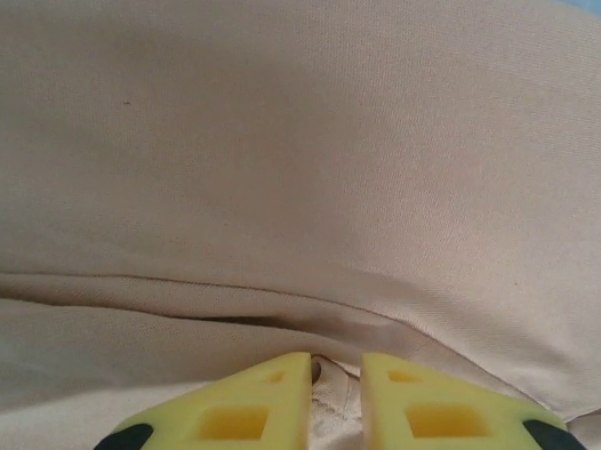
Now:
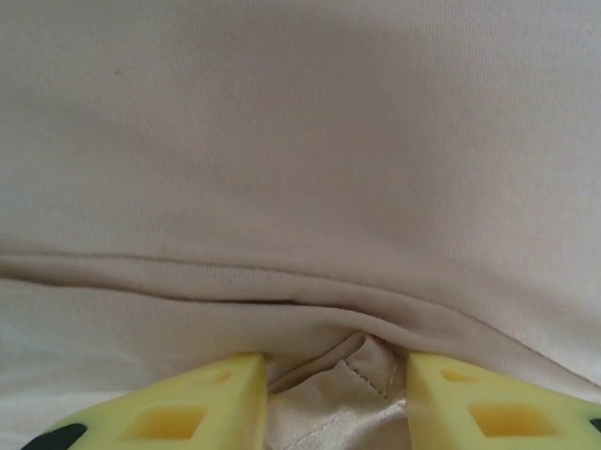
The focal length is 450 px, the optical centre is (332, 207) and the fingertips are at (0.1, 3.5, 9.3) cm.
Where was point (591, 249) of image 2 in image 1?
[504, 273]
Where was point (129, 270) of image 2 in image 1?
[130, 289]
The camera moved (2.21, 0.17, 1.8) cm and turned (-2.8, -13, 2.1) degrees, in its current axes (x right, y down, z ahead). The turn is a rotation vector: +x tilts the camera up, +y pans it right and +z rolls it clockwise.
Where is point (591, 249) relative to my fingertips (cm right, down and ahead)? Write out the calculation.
In image 1: (504, 273)
Lens distortion: small
Without the rotation = (504, 273) rotated by (2.8, 13, -2.1) degrees = (635, 248)
Shift in x = 635 - 591 = 44 px
Pixels from centre = 635 - 332 = 303 px
Depth = (focal length × move right - pixels from centre × move ahead) / shift = (450 × 2.21 - 303 × 1.8) / 44 = (994.5 - 545.4) / 44 = 449.1 / 44 = 10.2 cm
Right of the camera = (x - centre x) × depth / focal length = (591 - 332) × 10.2 / 450 = 5.9 cm
Down from the camera = (y - centre y) × depth / focal length = (249 - 207) × 10.2 / 450 = 1.0 cm
Offset = (right, down, depth) - fingertips = (5.9, 1.0, 10.2) - (0.1, 3.5, 9.3) = (5.8, -2.5, 0.9) cm
Between the fingers? no
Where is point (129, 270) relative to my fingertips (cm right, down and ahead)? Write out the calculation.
In image 1: (130, 289)
Lens distortion: small
Without the rotation = (130, 289) rotated by (2.8, 13, -2.1) degrees = (247, 267)
Shift in x = 247 - 129 = 118 px
Pixels from centre = 247 - 332 = -85 px
Depth = (focal length × move right - pixels from centre × move ahead) / shift = (450 × 2.21 - (-85) × 1.8) / 118 = (994.5 - (-153)) / 118 = 1147.5 / 118 = 9.7 cm
Right of the camera = (x - centre x) × depth / focal length = (129 - 332) × 9.7 / 450 = -4.4 cm
Down from the camera = (y - centre y) × depth / focal length = (270 - 207) × 9.7 / 450 = 1.4 cm
Offset = (right, down, depth) - fingertips = (-4.4, 1.4, 9.7) - (0.1, 3.5, 9.3) = (-4.5, -2.1, 0.4) cm
Between the fingers? maybe
